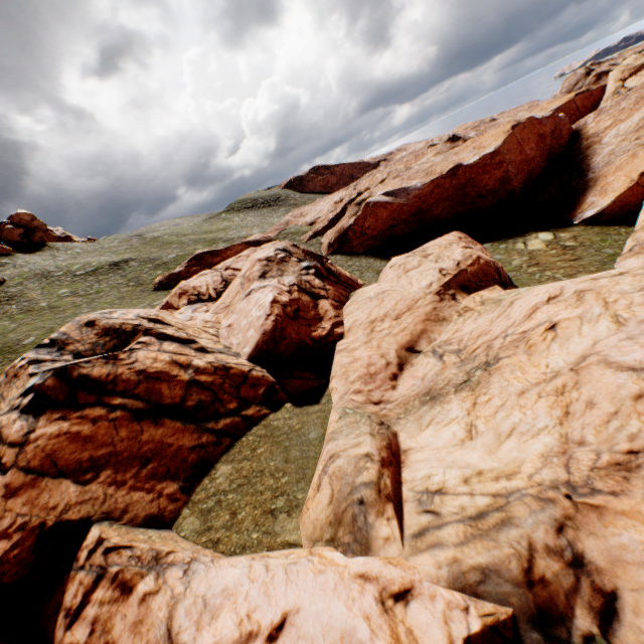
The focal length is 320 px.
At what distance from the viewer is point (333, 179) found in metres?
79.2

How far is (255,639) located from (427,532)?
547 cm

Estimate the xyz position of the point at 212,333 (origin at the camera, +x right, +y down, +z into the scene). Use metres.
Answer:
(-8.03, 0.85, 23.67)

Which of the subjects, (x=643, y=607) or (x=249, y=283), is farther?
(x=249, y=283)

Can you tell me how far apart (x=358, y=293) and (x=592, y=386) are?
15.9 metres

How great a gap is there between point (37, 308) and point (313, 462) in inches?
1676

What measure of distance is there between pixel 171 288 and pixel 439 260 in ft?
105

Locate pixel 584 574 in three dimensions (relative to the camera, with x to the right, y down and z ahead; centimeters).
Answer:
(645, 620, 792)

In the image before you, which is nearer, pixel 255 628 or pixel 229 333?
pixel 255 628

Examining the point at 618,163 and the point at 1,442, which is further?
the point at 618,163

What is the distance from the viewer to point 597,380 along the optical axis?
10539 mm

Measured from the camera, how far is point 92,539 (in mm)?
11664

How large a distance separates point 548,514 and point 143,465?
591 inches

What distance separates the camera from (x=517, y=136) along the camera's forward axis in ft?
125

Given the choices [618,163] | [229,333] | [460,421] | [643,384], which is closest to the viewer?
[643,384]

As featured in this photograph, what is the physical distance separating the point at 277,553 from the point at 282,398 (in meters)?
8.44

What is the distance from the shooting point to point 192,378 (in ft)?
56.2

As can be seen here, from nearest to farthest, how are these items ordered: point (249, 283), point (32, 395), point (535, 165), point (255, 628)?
point (255, 628) → point (32, 395) → point (249, 283) → point (535, 165)

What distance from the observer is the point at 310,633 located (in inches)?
322

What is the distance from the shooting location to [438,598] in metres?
7.87

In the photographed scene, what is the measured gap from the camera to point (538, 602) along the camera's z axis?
7508mm

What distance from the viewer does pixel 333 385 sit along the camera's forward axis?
1866cm

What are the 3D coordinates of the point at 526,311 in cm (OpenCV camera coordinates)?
(915, -47, 1438)
